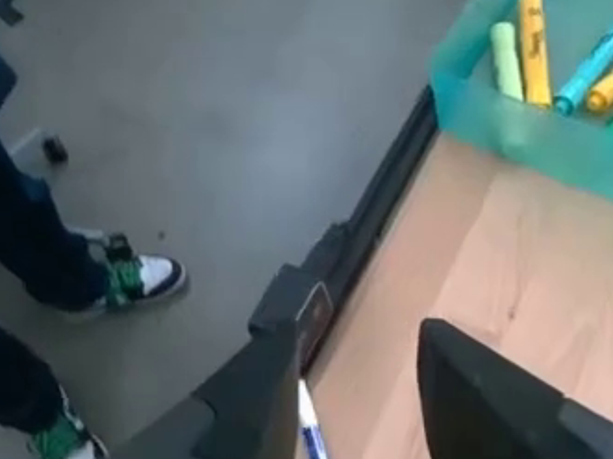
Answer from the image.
- Distance of the surface at [287, 95] from the lens in m? Roughly is fine. Digits only.
= 1.61
- Quick one: depth of the surface at [10, 136] in m? Roughly is fine. Digits only.
= 1.66
- How far from the camera would you say the surface at [350, 267] is in m? Roughly is fine. Digits only.
= 0.40
- What is the distance between the camera and the surface at [412, 60] in m? Roughly is fine. Digits only.
= 1.61
- From this vantage point, how far off is the surface at [47, 424] in m? Roughly is fine. Digits only.
= 1.09
- the depth at the surface at [269, 452] in m? Roughly is fine. Digits only.
= 0.07
- I'd like the distance from the camera to the surface at [19, 439]. Measure in m. Roughly is fine. Digits only.
= 1.20
- Say how far the surface at [412, 60] is from the surface at [19, 439]. Measure in m. Roughly is fine. Digits only.
= 1.29
